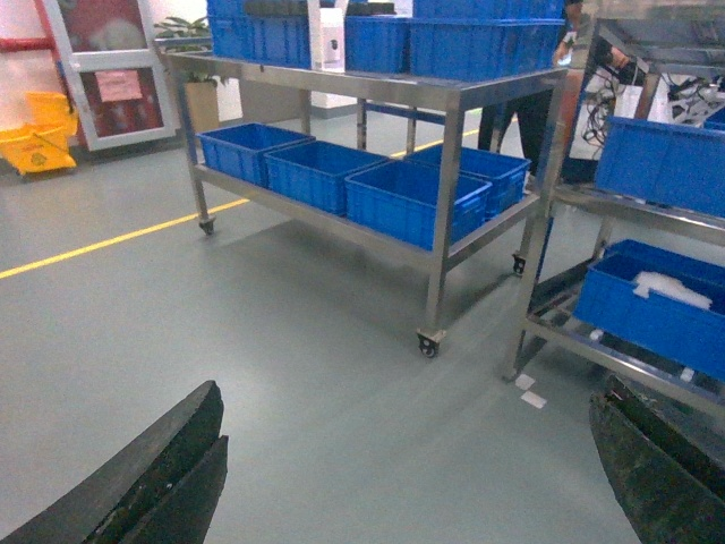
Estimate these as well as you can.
Q: So which is further, pixel column 637, row 190 or pixel column 173, row 487?
A: Pixel column 637, row 190 is deeper.
Q: Find the depth of pixel column 705, row 159.
A: Looks like 99.9 centimetres.
Q: How much is the distance from pixel column 263, row 22 to pixel column 173, row 487?
A: About 199.6 centimetres, straight-line.
